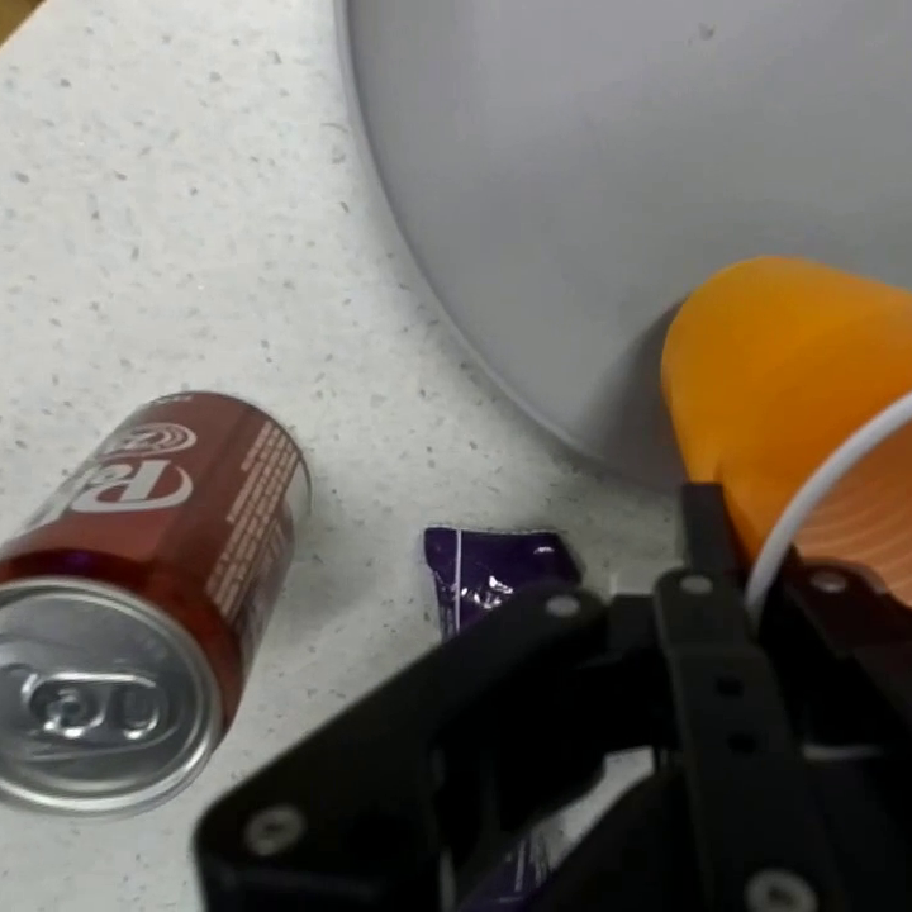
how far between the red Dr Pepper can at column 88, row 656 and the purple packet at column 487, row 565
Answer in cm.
12.1

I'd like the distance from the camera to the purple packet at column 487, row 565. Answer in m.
0.269

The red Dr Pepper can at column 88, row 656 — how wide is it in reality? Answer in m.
0.050

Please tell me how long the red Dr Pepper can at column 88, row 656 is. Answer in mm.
107

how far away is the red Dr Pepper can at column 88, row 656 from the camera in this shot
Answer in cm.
16.8

